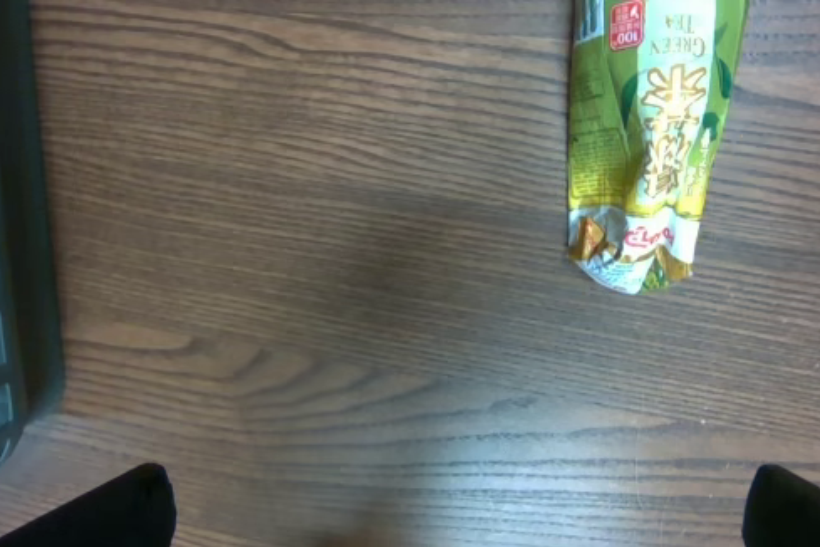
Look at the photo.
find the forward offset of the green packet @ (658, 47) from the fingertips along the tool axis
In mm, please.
135 mm
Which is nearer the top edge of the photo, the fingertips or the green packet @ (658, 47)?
the green packet @ (658, 47)
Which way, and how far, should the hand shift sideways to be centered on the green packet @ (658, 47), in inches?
2.8 in right
